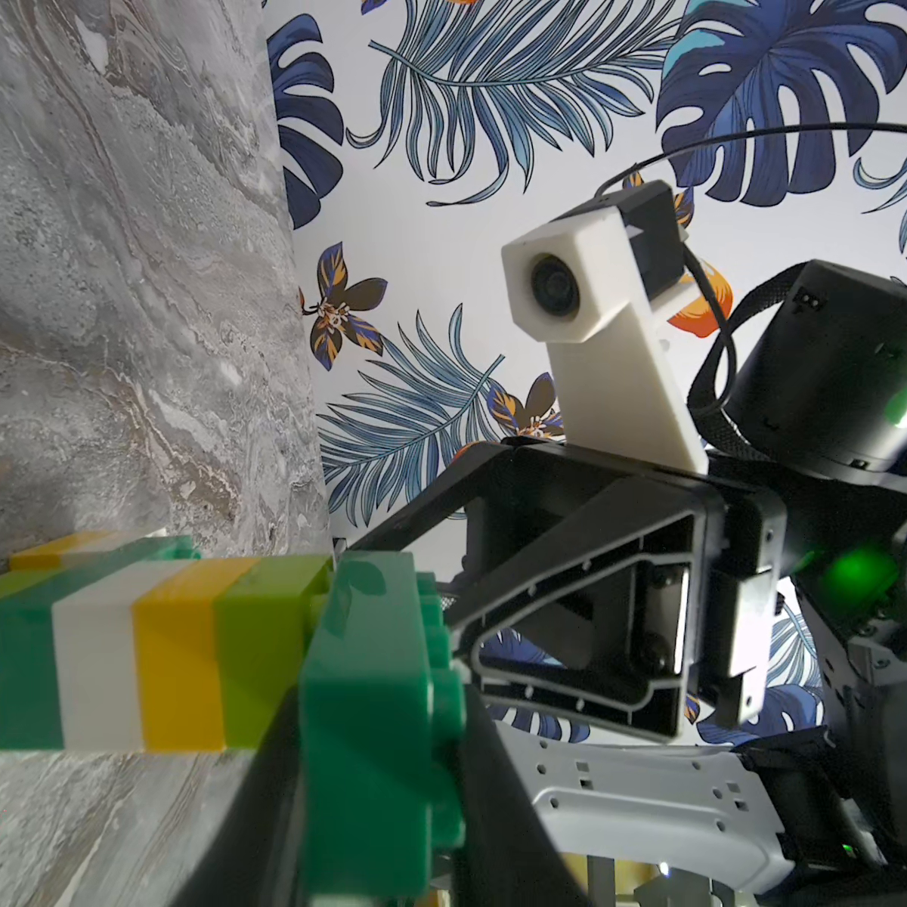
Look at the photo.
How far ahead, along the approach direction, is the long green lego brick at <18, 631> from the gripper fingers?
1.8 cm
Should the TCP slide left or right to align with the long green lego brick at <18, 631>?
left
